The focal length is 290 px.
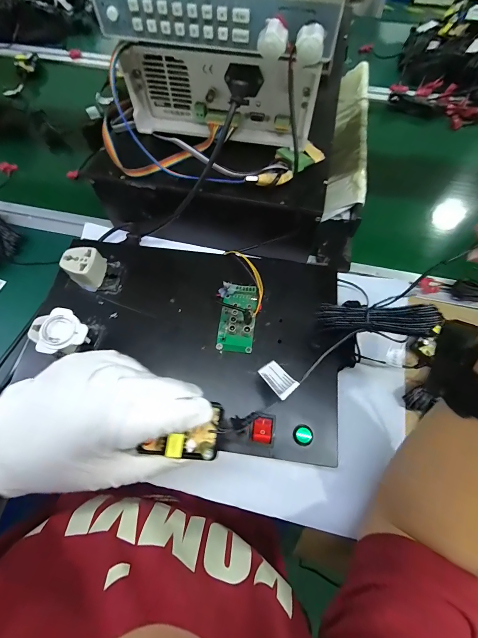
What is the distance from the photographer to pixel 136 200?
0.401m

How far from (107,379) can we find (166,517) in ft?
0.611

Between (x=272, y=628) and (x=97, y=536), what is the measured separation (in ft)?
0.483

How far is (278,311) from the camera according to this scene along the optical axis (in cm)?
34.9

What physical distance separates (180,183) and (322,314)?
0.813ft

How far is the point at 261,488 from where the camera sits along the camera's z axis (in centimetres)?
33.2

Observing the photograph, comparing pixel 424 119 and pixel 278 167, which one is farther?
pixel 424 119

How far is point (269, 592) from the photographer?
0.232 m

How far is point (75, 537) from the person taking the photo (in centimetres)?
23.7

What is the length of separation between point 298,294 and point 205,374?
0.145 meters

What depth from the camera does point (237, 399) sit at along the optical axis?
0.309 metres

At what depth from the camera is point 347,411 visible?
349 mm

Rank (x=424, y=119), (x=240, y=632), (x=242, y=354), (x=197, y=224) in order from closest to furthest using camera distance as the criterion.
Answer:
(x=240, y=632), (x=242, y=354), (x=197, y=224), (x=424, y=119)

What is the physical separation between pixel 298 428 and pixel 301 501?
0.090 metres

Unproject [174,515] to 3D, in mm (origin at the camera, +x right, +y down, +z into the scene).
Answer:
(-65, 198, 298)

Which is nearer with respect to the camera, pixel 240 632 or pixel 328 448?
pixel 240 632

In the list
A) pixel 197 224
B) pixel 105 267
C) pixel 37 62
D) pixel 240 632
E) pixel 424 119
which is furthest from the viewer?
pixel 37 62

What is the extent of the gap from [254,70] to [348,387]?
0.369m

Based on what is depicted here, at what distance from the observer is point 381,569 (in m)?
0.224

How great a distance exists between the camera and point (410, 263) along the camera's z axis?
18.68 inches

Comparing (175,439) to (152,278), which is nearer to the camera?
(175,439)

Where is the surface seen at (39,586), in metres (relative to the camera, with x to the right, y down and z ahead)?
(-0.131, 0.175, 0.193)

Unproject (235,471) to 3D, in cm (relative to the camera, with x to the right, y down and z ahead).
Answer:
(-0.4, 17.6, 34.1)
